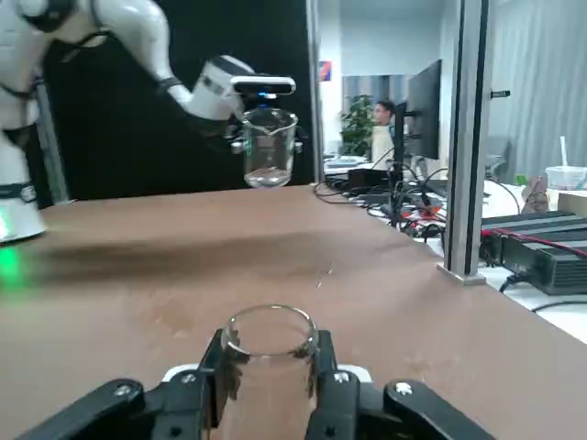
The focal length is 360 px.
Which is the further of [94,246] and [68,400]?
[94,246]

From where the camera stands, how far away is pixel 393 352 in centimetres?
38.3

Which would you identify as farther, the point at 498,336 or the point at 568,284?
the point at 568,284

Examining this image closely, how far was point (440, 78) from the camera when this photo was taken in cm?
112.3

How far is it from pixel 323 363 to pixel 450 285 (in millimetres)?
483

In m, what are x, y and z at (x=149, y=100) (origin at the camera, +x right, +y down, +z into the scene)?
(-0.615, -0.512, 1.491)

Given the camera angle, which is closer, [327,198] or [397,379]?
[397,379]

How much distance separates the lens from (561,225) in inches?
25.45

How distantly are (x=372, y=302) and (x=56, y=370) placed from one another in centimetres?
38.7

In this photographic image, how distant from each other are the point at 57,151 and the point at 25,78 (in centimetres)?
83.2

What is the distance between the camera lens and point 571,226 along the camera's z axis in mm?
633

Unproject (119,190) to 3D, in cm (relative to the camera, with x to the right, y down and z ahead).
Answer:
(-78.1, -14.0, 157.8)

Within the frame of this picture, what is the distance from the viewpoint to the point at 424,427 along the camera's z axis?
87 mm

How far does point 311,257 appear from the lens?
701 millimetres

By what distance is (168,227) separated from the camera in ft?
3.302

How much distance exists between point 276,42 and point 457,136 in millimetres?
1161

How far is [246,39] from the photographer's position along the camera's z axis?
4.729 feet
